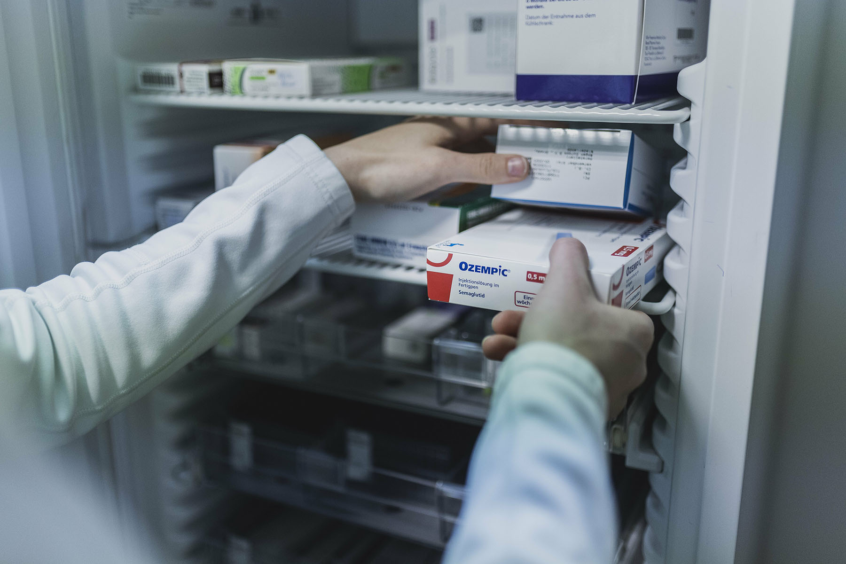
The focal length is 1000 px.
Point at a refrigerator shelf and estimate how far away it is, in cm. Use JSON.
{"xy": [434, 105], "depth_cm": 76.5}
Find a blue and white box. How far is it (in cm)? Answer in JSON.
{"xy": [582, 169], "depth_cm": 75.5}
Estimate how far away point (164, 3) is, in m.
0.926
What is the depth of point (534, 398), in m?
0.553
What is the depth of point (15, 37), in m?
0.808
